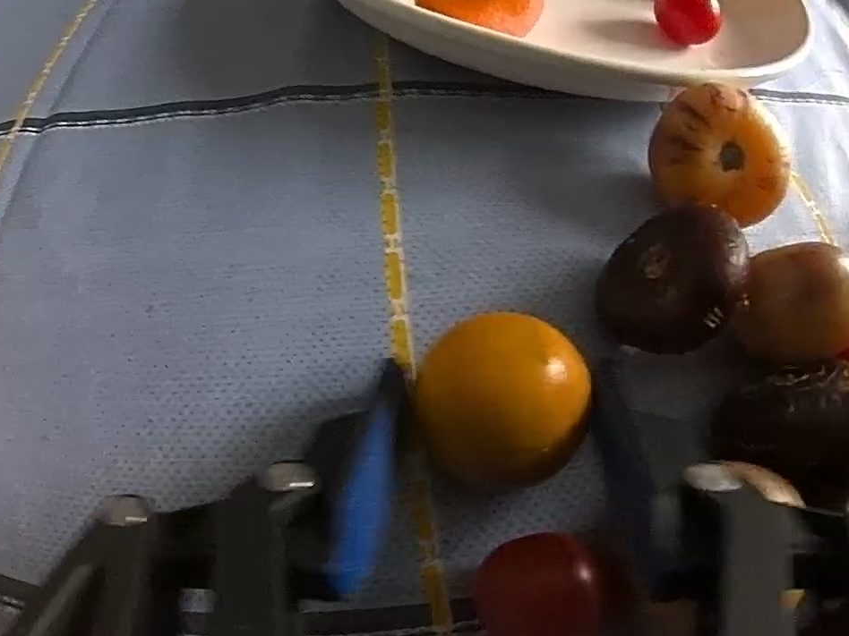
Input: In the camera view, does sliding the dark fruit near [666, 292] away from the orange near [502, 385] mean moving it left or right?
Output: Right.
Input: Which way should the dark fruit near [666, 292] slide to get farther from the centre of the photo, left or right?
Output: Right.
